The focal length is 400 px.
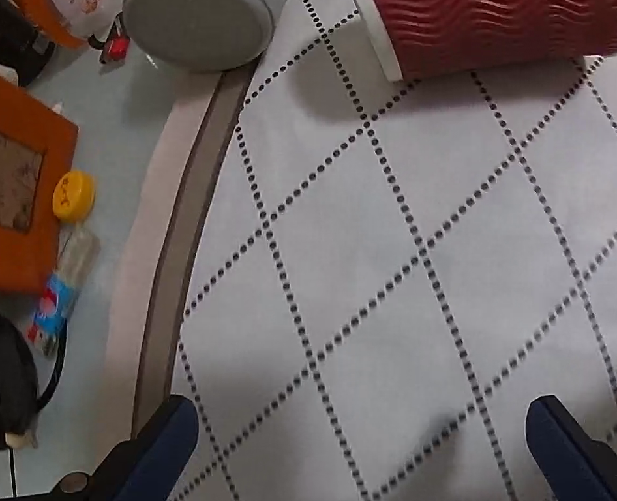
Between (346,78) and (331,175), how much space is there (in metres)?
0.054

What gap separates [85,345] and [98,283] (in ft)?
0.121

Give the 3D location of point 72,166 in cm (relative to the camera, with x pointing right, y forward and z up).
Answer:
(-16.2, 23.5, 5.9)

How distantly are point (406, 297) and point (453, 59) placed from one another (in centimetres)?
10.1

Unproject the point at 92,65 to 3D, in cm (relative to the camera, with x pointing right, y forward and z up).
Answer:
(-17.2, 25.7, 14.5)

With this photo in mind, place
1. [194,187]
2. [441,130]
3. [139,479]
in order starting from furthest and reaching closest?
[194,187] > [441,130] > [139,479]

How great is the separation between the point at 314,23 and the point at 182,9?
0.258ft

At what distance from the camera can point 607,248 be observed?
0.452 ft

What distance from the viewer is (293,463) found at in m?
0.154

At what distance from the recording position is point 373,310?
16.0 cm

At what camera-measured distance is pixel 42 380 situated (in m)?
0.208

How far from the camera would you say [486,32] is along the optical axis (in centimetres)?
12.7

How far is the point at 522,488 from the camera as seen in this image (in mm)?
126

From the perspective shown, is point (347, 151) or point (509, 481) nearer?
point (509, 481)

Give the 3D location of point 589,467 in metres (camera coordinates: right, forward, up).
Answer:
(0.060, 0.062, -0.047)

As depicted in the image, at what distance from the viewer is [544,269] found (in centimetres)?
14.4

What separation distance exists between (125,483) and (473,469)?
0.430 feet

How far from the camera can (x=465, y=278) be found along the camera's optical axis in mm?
153

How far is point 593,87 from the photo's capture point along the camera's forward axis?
153 mm

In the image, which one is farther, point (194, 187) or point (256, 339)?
point (194, 187)

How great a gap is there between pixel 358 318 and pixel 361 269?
0.020 meters

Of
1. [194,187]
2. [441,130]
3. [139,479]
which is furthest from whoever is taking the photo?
[194,187]

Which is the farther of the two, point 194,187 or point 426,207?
point 194,187
